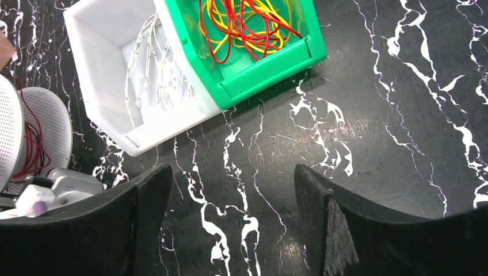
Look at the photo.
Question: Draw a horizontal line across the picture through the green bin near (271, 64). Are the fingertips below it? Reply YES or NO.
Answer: YES.

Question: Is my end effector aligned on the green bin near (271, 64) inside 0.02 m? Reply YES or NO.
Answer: NO

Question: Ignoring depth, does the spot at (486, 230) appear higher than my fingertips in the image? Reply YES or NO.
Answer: NO.

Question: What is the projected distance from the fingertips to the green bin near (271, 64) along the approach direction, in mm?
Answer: It's 131 mm.

